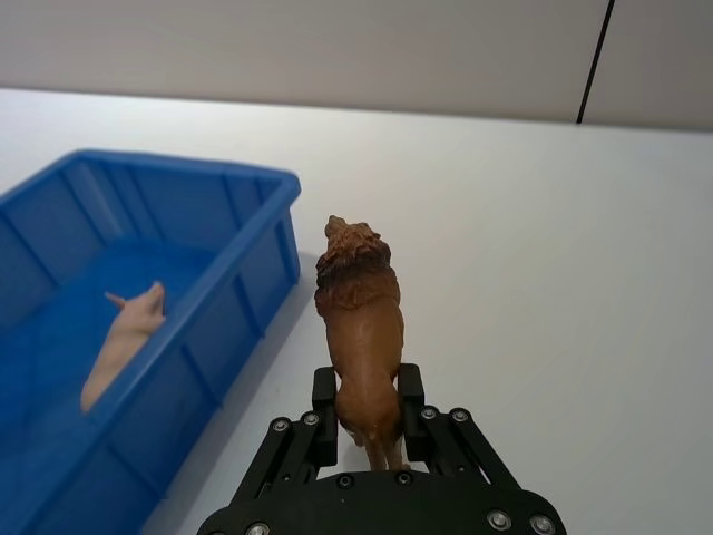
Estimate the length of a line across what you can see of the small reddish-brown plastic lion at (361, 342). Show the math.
True size ≈ 2.8 cm
Opposite edges: (328, 346), (403, 337)
Size in pixels = √((403 - 328)² + (346 - 337)²) = 76 px
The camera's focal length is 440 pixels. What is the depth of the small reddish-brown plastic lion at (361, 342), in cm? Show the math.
Distance = focal length × true size / size in pixels = 440 × 2.8 / 76 = 16.2 cm
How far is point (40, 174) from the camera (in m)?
0.28
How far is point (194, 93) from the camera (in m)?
0.55
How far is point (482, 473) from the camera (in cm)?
13.0
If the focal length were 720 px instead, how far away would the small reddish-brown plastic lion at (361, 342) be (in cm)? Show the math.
Distance = focal length × true size / size in pixels = 720 × 2.8 / 76 = 26.5 cm
